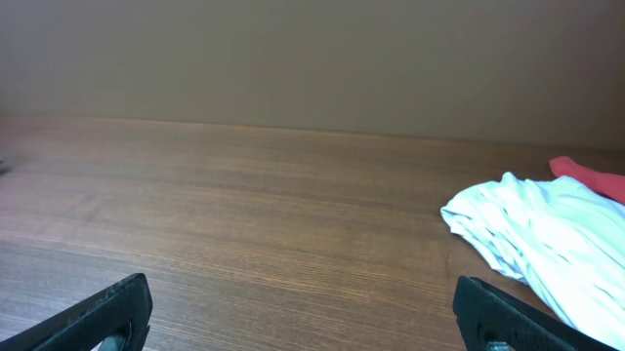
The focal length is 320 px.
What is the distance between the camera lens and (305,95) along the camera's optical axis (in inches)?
23.60

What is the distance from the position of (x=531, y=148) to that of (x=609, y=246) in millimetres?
277

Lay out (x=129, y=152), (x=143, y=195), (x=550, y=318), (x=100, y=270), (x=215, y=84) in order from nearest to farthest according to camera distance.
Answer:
(x=550, y=318)
(x=100, y=270)
(x=143, y=195)
(x=129, y=152)
(x=215, y=84)

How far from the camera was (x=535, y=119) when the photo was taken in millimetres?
544

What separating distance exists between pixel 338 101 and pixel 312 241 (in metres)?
0.318

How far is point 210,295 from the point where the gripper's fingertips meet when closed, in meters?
0.241

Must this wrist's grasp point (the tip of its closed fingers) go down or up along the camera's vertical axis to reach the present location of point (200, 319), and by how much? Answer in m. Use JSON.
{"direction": "down", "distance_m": 0.094}

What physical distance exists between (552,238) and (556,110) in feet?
0.983

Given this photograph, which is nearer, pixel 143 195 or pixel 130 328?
pixel 130 328

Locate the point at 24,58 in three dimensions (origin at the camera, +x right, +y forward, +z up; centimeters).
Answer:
(-61.3, 67.6, 24.9)

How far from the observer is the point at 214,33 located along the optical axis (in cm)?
56.9

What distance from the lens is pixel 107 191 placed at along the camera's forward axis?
456 mm

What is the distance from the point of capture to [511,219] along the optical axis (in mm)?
368

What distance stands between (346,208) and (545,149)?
0.401m

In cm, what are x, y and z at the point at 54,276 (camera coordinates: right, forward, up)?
(-26.3, 32.2, -10.5)

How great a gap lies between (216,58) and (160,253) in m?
0.392

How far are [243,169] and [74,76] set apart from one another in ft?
1.576

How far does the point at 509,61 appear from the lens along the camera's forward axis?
0.505 metres

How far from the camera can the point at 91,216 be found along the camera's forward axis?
40.8 centimetres

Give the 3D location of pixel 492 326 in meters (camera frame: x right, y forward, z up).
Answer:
(0.045, 0.077, -0.037)

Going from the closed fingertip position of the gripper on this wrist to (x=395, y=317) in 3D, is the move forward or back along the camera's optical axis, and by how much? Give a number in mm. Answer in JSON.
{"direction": "forward", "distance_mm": 185}

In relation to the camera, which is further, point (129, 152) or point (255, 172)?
point (129, 152)

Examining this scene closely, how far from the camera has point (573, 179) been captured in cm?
44.7

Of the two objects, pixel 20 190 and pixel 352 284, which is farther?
pixel 20 190

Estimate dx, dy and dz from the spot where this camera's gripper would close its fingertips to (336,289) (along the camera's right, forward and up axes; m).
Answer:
(0.026, 0.211, -0.076)

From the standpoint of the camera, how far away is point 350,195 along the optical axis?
1.447 feet

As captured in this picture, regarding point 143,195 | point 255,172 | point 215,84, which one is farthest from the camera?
point 215,84
